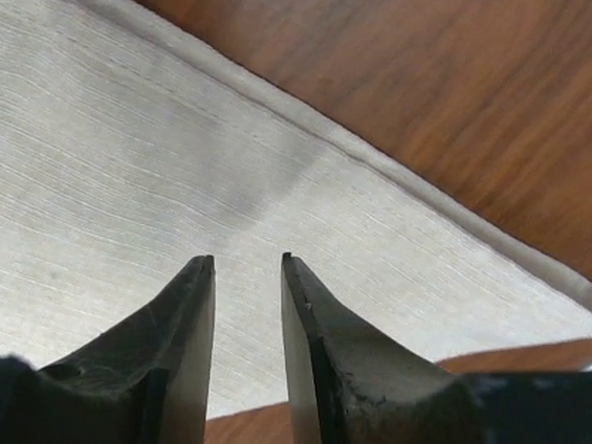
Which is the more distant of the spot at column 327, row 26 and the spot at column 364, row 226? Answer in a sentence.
The spot at column 364, row 226 is the more distant one.
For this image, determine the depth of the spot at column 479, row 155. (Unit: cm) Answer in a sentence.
It's roughly 17.8 cm from the lens.
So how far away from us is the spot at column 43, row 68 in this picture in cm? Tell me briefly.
Maybe 12.8 cm.
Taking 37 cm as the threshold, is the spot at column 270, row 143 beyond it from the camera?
No
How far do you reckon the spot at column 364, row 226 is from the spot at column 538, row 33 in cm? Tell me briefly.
Best guess: 7.5 cm.
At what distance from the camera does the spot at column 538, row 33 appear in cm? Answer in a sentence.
It's about 15.6 cm away.
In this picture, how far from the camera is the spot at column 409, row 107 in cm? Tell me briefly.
Approximately 16.1 cm.
